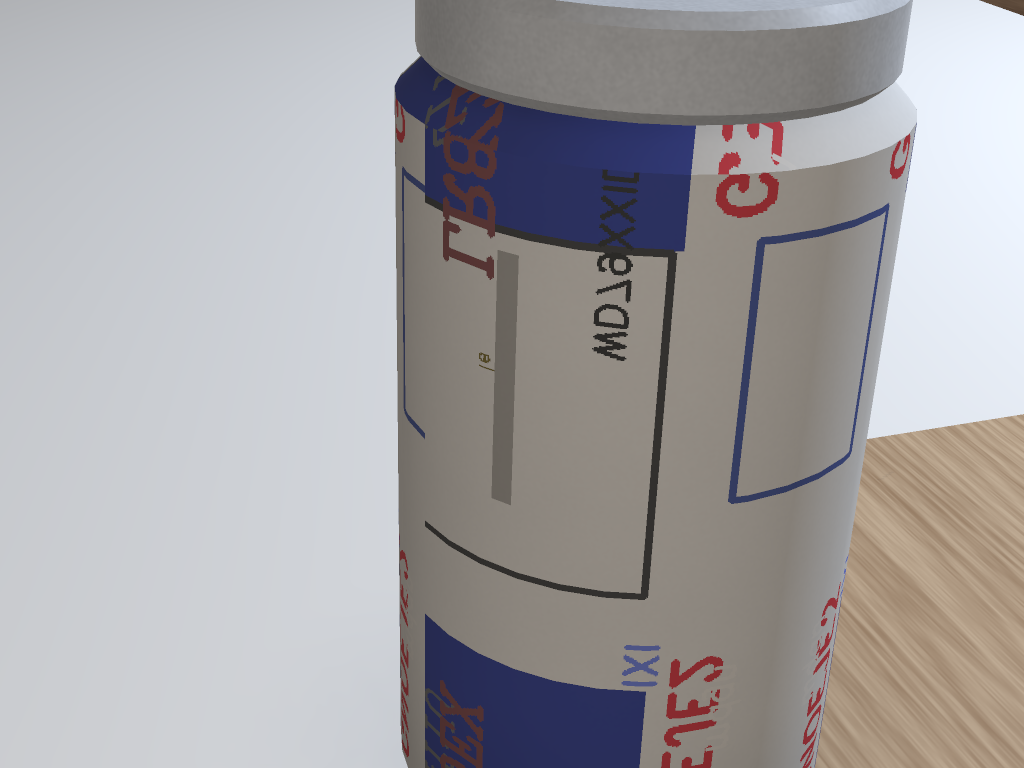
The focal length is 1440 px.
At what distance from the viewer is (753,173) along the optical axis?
0.189m

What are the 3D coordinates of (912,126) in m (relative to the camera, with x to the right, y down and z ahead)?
(0.058, -0.038, 0.210)

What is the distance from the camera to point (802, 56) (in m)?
0.188

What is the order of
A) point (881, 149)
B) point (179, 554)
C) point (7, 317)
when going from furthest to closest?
point (7, 317), point (179, 554), point (881, 149)

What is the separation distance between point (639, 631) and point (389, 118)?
18.80 inches

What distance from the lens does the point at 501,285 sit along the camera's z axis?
203mm

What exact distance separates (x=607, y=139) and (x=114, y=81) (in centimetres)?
56.9

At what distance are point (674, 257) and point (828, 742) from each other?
136mm

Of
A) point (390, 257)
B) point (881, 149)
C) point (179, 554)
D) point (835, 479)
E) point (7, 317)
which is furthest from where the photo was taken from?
point (390, 257)

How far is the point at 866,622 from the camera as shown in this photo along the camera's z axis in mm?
323

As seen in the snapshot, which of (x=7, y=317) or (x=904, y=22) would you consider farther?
(x=7, y=317)

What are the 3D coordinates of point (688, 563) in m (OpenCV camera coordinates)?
(0.026, 0.027, 0.216)

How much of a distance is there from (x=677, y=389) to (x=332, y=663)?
135 millimetres

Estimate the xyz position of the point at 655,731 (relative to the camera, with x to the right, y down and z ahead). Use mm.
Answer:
(23, 56, 230)

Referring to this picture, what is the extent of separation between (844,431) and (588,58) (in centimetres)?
7.3

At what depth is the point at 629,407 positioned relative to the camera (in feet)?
0.668

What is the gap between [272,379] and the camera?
0.425 meters

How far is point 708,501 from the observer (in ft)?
0.694

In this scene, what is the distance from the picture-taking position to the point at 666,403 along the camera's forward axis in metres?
0.203

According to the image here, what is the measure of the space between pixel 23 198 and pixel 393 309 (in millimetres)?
178

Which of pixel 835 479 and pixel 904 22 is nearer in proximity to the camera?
pixel 904 22

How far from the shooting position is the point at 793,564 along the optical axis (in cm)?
22.5

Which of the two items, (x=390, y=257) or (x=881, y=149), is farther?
(x=390, y=257)
